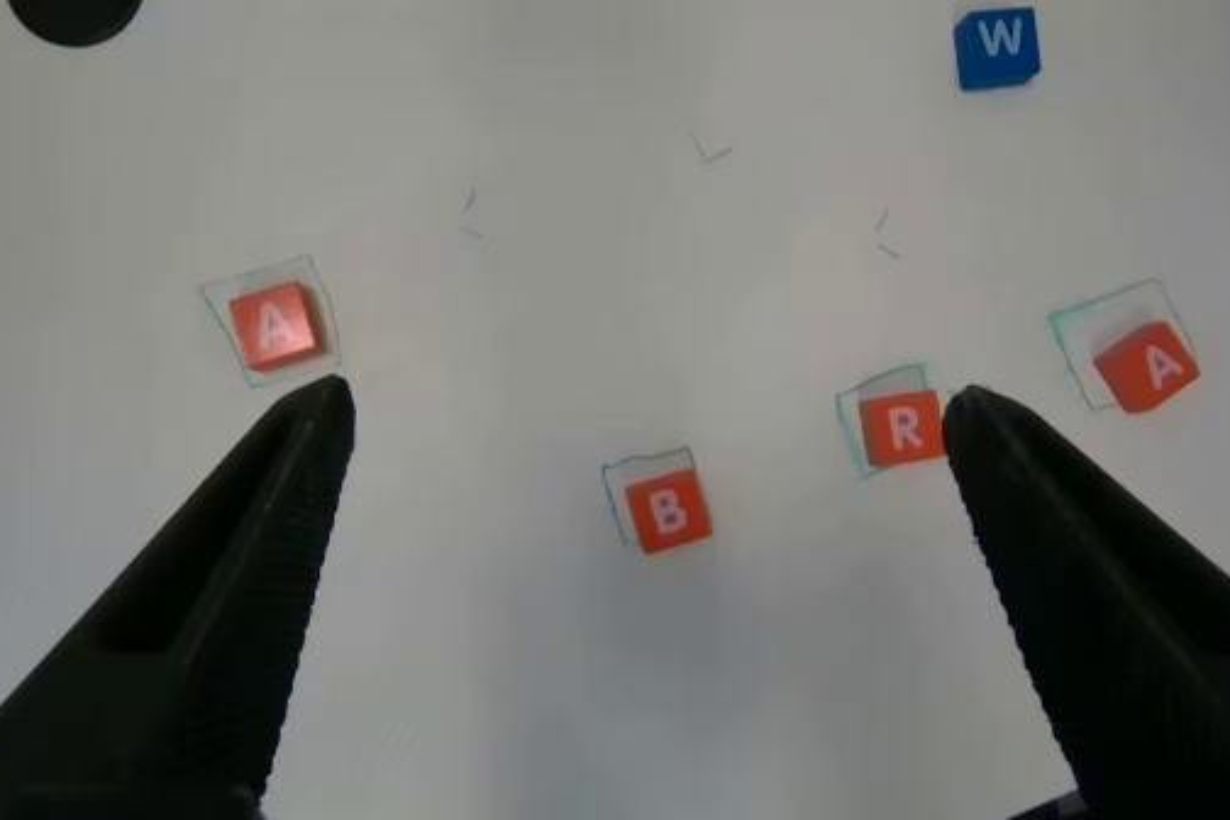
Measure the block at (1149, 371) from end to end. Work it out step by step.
Actual size ≈ 3.3 cm
Endpoints: (1125, 335), (1167, 398)
Size in pixels = √((1167 - 1125)² + (398 - 335)²) = 76 px
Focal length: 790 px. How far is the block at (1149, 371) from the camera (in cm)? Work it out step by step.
Distance from the camera = focal length × actual size / size in pixels = 790 × 3.3 / 76 = 34.3 cm
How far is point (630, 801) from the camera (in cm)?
34.0
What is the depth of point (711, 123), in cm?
34.9
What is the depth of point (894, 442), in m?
0.338
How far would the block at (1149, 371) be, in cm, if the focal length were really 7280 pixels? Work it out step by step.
Distance from the camera = focal length × actual size / size in pixels = 7280 × 3.3 / 76 = 316.1 cm
